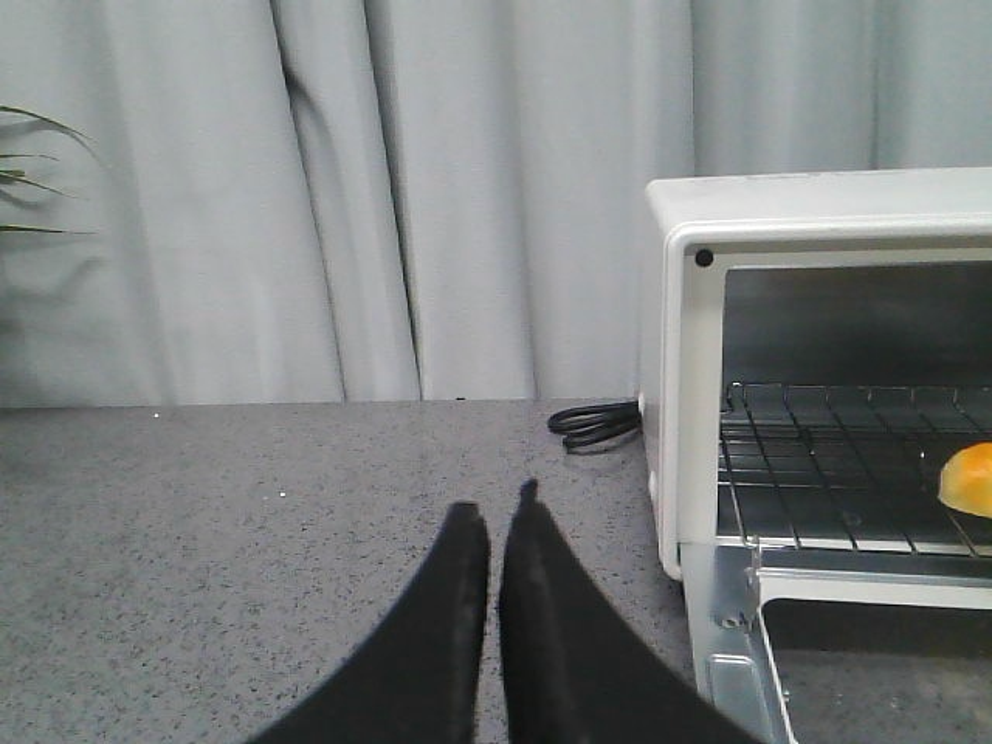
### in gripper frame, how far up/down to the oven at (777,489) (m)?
You'd move 0.171 m down.

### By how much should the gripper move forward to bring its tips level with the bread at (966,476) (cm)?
Around 18.4 cm to go.

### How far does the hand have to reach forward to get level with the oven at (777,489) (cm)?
29.9 cm from the fingertips.

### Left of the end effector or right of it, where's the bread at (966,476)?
Right!

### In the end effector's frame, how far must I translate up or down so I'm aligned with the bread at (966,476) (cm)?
Move 9.5 cm down.

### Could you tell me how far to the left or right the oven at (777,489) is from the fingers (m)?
Roughly 0.172 m to the right.

